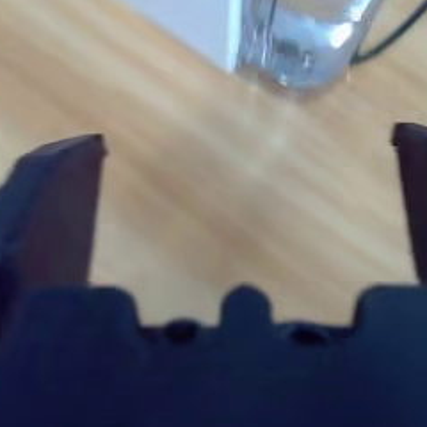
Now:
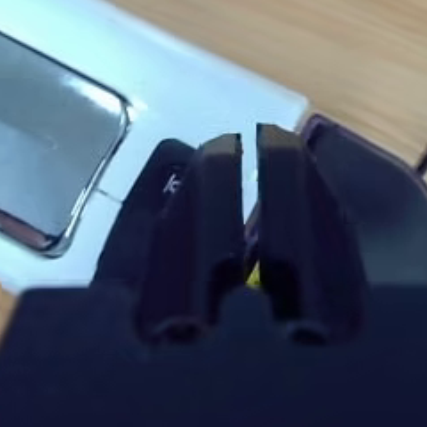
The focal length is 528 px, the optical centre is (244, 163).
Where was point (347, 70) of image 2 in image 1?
out of view
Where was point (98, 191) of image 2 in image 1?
out of view
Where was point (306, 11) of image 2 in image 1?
out of view
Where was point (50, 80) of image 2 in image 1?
out of view
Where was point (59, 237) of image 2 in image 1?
out of view
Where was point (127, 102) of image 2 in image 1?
out of view
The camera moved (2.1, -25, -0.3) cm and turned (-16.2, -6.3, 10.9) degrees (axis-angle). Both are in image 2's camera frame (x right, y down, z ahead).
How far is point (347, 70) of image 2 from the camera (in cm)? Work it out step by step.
Match in image 1: out of view, so can't triangulate
Estimated depth ≈ 35.7 cm
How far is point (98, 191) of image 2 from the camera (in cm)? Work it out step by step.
Match in image 1: out of view, so can't triangulate
Estimated depth ≈ 14.1 cm
